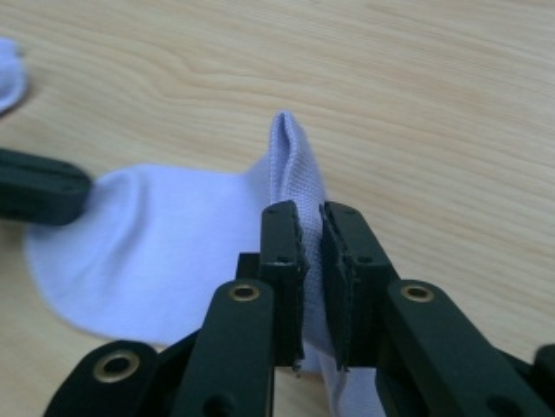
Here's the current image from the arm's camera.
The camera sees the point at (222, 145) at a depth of 8 inches.
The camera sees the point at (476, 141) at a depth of 7 inches.
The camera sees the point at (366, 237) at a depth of 3 inches.
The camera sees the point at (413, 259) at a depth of 6 inches.
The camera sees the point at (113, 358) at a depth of 2 inches.
